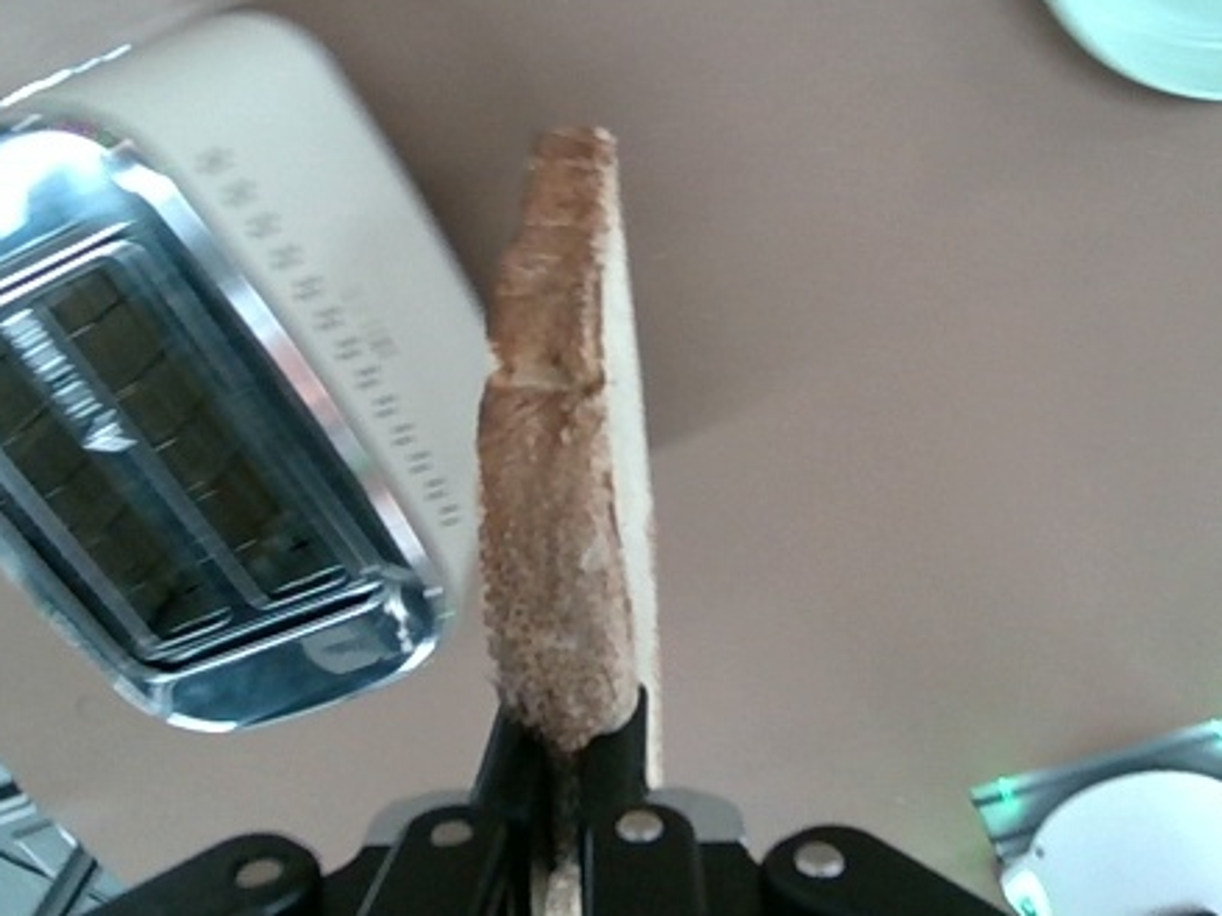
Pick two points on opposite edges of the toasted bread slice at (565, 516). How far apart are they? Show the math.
True size ≈ 8.9 cm
Opposite edges: (551, 135), (574, 753)
Size in the image = √((574 - 551)² + (753 - 135)²) = 618 px
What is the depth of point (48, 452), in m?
0.38
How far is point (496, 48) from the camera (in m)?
0.49
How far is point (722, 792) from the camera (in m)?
0.70
